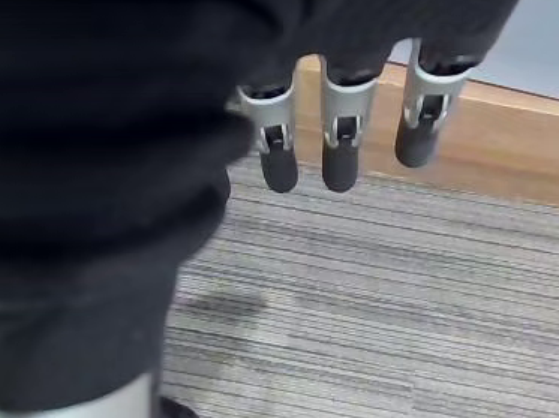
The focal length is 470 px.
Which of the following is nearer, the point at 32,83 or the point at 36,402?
the point at 32,83

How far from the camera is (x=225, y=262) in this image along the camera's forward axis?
2.228 feet

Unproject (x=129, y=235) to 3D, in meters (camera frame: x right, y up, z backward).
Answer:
(-0.028, -0.005, -0.089)

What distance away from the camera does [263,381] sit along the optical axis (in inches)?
24.60

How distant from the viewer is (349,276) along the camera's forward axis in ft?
2.26

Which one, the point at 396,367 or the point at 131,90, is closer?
the point at 131,90

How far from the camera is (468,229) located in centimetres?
73.4

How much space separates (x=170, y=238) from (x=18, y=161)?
0.097ft

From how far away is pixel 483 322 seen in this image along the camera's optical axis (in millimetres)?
684

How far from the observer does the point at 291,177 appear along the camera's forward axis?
0.836 feet

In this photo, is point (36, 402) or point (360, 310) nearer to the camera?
point (36, 402)

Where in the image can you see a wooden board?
(555, 149)

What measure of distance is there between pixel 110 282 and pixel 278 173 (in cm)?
16.4

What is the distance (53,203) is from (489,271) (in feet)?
2.39

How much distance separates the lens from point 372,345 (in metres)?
0.66

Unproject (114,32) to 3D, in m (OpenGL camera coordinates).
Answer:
(-0.026, 0.027, -0.076)

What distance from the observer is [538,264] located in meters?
0.72

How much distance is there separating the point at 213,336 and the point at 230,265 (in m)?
0.10
